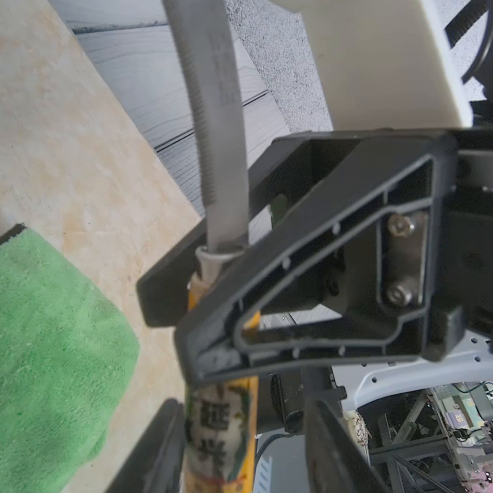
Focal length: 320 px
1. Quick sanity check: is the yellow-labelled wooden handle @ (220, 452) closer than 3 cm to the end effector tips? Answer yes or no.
yes
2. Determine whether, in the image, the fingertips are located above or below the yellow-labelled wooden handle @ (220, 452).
above
